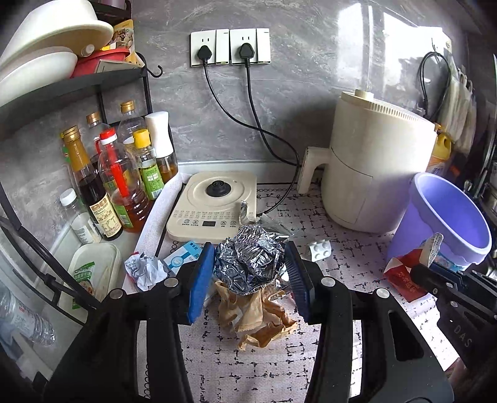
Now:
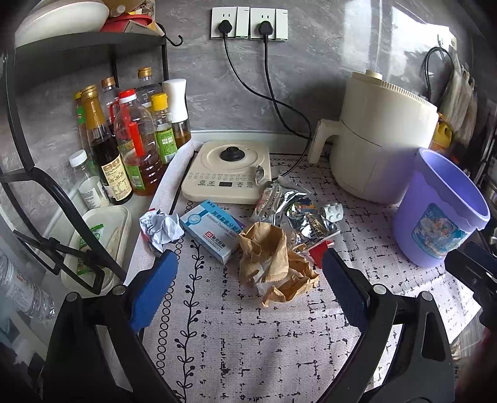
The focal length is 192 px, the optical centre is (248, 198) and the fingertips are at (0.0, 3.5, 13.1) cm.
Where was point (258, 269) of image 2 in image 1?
[237, 313]
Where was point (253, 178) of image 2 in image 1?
[237, 216]
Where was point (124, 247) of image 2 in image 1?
[114, 284]
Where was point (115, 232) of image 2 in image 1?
[105, 270]
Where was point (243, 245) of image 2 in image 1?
[221, 292]
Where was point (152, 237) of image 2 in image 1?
[137, 280]
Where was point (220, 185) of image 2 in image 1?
[204, 224]
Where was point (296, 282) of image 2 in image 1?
[272, 330]
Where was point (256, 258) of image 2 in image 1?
[231, 306]
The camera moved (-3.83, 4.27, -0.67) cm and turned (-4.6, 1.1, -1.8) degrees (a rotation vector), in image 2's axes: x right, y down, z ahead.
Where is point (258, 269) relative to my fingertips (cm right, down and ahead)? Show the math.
In image 1: (237, 313)
Lens distortion: too large to triangulate
Depth by eye: about 23.3 cm
Right of the camera: about 1.4 cm
Down from the camera: about 9.1 cm
Offset = (right, down, depth) - fingertips = (1.4, 9.1, 23.3) - (0.0, 3.5, 13.1) = (1.4, 5.6, 10.2) cm
Between the fingers? no
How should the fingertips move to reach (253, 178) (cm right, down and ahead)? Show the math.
In image 1: (237, 216)
Lens distortion: small
With the camera's turn undone = (237, 216) rotated by (4.6, -1.1, 1.8) degrees = (233, 200)
Disparity in y = 200 - 178 = 22 px
Pixels from centre = 200 - 198 = 2 px
Depth = (focal length * move down - pixels from centre * move ahead) / disparity = (192 * 4.27 - 2 * (-0.67)) / 22 = (819.84 - (-1.34)) / 22 = 821.18 / 22 = 37.3 cm
Right of the camera = (x - centre x) * depth / focal length = (253 - 248) * 37.3 / 192 = 1.0 cm
Down from the camera = (y - centre y) * depth / focal length = (178 - 198) * 37.3 / 192 = -3.9 cm
Offset = (right, down, depth) - fingertips = (1.0, -3.9, 37.3) - (0.0, 3.5, 13.1) = (1.0, -7.4, 24.2) cm
Between the fingers? no
